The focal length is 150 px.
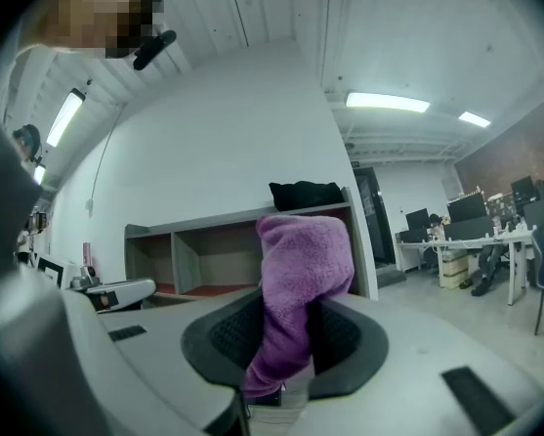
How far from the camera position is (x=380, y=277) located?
8.385ft

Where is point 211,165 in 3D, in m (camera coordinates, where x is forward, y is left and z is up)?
(0.634, 0.280, 0.237)

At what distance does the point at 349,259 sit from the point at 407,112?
3.063 metres

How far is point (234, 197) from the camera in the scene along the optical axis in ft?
1.912

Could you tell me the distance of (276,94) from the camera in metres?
0.660

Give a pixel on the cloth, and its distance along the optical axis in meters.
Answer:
(300, 281), 0.084 meters

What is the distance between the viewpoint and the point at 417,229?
1.985 metres

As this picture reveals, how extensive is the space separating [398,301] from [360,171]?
3011 mm

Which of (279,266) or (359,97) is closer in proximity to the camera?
(279,266)

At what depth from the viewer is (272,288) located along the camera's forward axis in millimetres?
89

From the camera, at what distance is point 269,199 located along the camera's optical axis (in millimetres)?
557

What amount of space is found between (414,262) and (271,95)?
13.665 ft

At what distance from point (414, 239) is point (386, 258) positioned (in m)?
0.899

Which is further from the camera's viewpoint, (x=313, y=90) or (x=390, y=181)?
(x=390, y=181)

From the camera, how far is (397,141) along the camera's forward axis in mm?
2041

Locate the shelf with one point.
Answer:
(217, 251)

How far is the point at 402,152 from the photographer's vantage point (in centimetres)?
258.9

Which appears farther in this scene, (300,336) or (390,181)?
(390,181)

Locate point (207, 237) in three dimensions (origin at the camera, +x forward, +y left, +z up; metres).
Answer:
(0.572, 0.260, -0.077)
